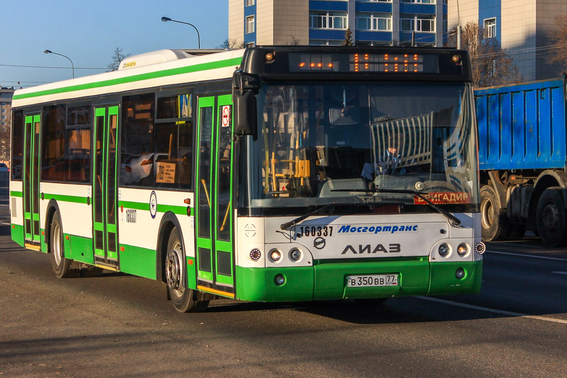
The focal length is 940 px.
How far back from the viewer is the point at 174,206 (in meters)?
10.2

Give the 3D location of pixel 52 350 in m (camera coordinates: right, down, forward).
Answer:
(-2.03, 1.42, 8.29)

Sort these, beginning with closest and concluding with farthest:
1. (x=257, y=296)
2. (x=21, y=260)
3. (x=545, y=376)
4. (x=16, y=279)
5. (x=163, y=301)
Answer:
1. (x=545, y=376)
2. (x=257, y=296)
3. (x=163, y=301)
4. (x=16, y=279)
5. (x=21, y=260)

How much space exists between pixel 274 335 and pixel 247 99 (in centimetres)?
227

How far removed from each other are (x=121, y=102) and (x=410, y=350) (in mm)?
5320

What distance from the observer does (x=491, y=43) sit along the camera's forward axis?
66038 mm

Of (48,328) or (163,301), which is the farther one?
(163,301)

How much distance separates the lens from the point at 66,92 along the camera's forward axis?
44.9ft

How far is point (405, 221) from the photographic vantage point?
28.9 feet

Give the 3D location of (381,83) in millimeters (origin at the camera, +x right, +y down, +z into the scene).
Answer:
(914, -986, 8859)

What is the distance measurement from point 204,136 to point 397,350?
300 centimetres

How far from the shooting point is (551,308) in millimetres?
10793

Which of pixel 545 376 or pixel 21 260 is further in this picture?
pixel 21 260

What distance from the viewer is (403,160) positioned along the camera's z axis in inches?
345

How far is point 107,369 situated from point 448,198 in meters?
3.54

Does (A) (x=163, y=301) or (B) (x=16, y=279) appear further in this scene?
(B) (x=16, y=279)

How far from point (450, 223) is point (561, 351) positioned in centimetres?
156

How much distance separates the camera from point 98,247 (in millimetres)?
12325

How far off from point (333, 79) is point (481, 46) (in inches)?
2131

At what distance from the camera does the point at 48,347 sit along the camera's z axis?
8467 millimetres

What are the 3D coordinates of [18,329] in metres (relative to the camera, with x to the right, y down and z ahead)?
(-2.67, 1.41, 9.45)

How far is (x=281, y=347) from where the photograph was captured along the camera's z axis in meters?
8.35

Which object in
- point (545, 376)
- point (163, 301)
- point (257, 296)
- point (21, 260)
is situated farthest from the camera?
point (21, 260)
